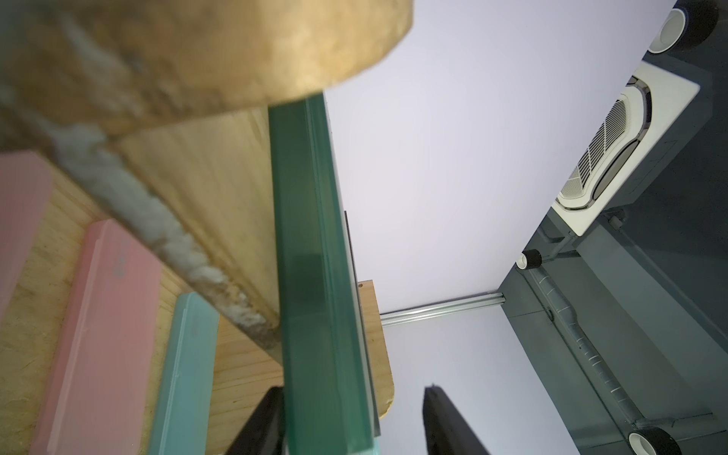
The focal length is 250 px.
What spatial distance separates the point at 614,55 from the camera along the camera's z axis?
1.243 ft

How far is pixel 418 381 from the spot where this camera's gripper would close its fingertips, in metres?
0.737

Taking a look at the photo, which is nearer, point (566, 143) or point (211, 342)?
point (211, 342)

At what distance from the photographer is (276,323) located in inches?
3.52

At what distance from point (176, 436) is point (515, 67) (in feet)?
2.015

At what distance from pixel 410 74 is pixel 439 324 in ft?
2.271

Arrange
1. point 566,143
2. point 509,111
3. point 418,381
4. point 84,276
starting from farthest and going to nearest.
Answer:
point 418,381, point 566,143, point 509,111, point 84,276

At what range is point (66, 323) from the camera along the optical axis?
0.207 meters

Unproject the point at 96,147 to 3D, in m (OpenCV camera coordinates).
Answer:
(-0.038, -0.014, 0.037)

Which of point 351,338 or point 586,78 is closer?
point 351,338

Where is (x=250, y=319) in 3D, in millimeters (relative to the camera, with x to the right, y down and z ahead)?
(-37, 22, 82)

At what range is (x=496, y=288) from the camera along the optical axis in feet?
2.826

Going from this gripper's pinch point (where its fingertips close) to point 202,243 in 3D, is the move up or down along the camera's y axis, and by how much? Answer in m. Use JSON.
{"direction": "up", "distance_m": 0.051}

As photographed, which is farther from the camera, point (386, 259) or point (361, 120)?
point (386, 259)

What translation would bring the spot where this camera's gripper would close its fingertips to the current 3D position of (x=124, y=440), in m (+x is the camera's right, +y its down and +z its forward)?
(-0.210, 0.106, 0.126)

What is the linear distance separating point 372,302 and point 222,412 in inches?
9.98

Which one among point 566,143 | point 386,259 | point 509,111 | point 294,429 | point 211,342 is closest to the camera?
point 294,429

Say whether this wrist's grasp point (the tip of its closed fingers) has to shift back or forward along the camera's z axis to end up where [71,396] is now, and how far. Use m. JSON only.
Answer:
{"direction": "forward", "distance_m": 0.096}

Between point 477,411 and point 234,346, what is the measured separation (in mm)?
646

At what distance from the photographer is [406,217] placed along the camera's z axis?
555mm

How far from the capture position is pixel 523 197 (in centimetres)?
57.1

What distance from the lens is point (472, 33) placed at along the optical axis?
330mm

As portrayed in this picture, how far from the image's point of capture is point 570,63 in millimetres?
376

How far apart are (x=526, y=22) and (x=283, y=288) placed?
44.3 cm

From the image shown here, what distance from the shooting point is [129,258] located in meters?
0.260

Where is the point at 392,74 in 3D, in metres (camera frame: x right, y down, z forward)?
(0.038, -0.220, 0.348)

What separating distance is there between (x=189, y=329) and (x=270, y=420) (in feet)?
1.087
